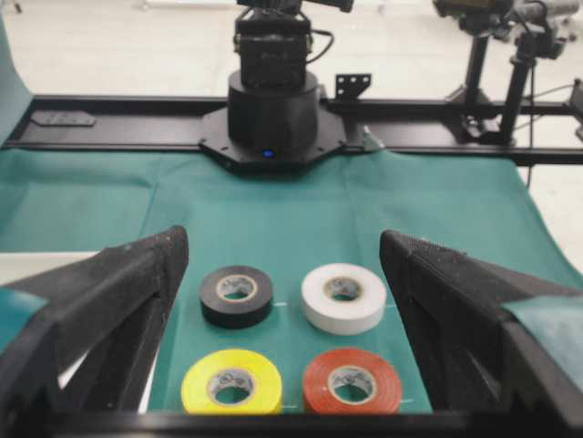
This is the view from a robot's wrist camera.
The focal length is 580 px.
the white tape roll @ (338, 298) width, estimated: 7.4 centimetres
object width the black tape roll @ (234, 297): 6.3 centimetres
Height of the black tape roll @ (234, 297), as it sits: 2.3 centimetres
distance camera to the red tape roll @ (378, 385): 43.5 centimetres
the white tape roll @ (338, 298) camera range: 54.7 centimetres
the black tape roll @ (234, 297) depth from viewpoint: 54.6 centimetres
